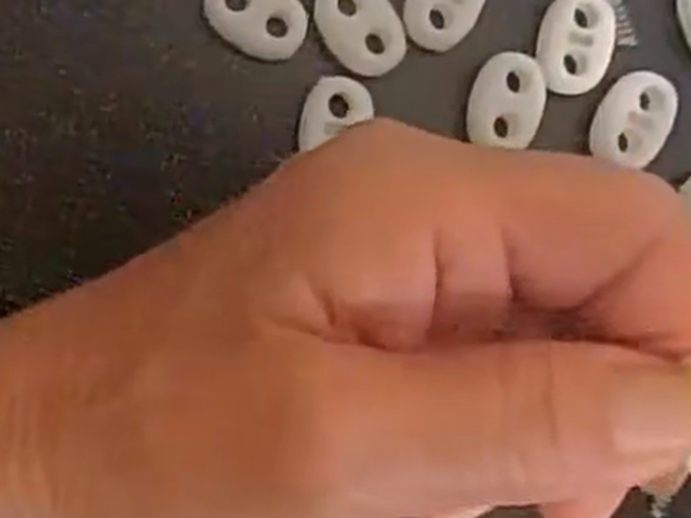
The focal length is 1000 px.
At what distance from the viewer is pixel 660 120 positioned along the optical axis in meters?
0.23

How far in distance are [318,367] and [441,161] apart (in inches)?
1.32

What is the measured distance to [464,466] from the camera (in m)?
0.14

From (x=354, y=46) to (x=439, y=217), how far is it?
82mm

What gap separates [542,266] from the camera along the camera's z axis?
15.3 centimetres

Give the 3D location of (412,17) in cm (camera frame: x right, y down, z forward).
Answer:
(1.3, -5.2, 22.1)

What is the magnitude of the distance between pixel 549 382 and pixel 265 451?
0.134 feet

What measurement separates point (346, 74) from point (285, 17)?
0.02 m

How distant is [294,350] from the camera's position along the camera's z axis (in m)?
0.14

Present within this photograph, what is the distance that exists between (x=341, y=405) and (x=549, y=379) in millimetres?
31

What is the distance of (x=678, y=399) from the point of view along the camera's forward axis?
159 millimetres

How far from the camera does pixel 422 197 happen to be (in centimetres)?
14.5

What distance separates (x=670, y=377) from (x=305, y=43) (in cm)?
10.1

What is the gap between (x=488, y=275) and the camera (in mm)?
152

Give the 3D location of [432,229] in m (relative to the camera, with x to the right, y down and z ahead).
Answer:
(0.011, -0.004, 0.146)

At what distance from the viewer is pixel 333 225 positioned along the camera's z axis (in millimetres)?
145

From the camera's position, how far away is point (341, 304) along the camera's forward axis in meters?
0.15

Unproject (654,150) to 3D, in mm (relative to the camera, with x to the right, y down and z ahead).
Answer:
(65, -24, 236)
